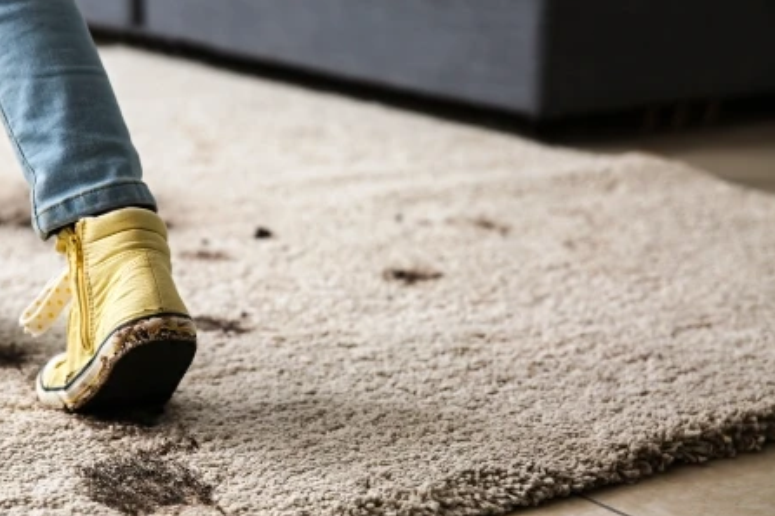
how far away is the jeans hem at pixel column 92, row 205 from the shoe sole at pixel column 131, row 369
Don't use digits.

Twelve centimetres.

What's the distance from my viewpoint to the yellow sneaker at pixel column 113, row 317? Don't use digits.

One hundred fifty-three centimetres.

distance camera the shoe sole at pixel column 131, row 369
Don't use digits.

One hundred fifty-four centimetres.

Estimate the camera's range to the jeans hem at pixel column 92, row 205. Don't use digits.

One hundred fifty-three centimetres.

